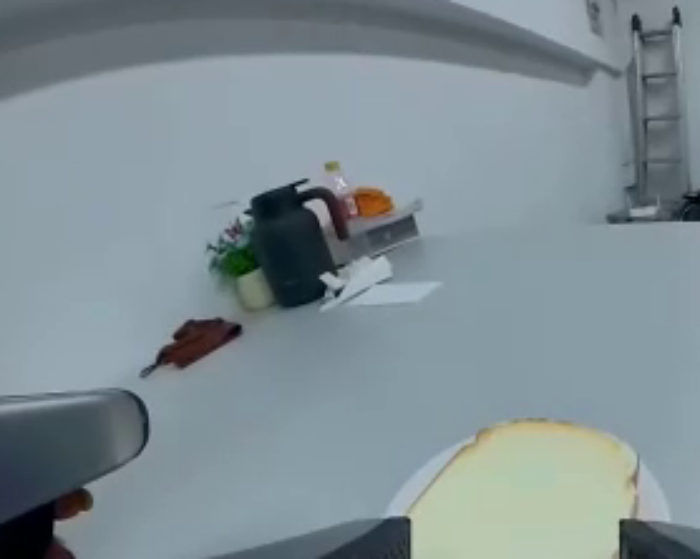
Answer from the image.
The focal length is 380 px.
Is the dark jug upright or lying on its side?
The dark jug is standing upright.
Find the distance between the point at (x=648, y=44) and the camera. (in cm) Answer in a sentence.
That's 207.3 centimetres.
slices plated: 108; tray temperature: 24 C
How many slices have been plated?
108 slices
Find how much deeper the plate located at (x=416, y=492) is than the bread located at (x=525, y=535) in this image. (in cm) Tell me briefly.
About 6.1 centimetres further away.
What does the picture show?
A gripper's view of a pale tabletop with a slice of bread on a white plate, and a dark jug, a potted plant, a bottle and other small items further back.
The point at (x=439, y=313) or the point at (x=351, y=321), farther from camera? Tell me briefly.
Probably the point at (x=351, y=321).
